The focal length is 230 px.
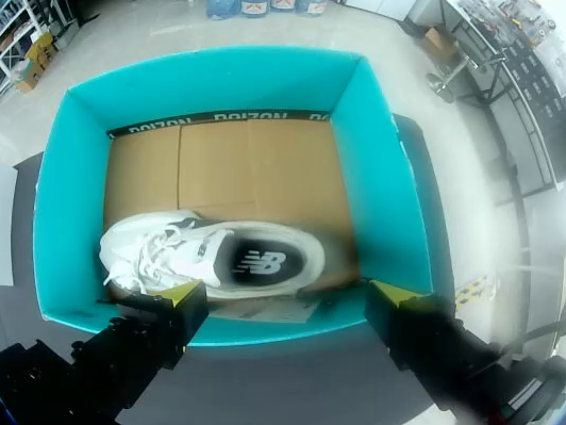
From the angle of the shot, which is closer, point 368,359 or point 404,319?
point 404,319

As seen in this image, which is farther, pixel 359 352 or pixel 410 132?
pixel 410 132

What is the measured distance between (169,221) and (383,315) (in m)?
0.231

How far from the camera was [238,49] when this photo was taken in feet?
0.643

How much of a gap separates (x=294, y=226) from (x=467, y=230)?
1.676m

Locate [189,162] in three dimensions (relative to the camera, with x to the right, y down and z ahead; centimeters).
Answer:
(-14.2, -7.5, 31.6)

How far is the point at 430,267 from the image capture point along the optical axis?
0.173 m

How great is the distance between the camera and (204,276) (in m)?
0.175

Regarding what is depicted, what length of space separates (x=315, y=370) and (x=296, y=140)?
14.36 inches

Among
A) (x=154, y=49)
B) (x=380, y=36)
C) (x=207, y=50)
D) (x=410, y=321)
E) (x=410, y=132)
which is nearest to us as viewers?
(x=410, y=321)

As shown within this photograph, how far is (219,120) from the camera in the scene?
332 mm

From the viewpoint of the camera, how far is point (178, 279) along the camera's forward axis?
0.647 ft

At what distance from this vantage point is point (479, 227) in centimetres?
129.6

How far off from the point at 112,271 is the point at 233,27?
199.5cm

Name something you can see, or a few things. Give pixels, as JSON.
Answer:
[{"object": "teal shoebox", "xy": [75, 212]}]

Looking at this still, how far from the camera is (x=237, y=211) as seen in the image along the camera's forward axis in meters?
0.313

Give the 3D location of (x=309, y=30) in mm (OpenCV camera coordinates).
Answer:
(212, -1560, 1457)

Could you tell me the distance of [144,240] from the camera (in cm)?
21.3
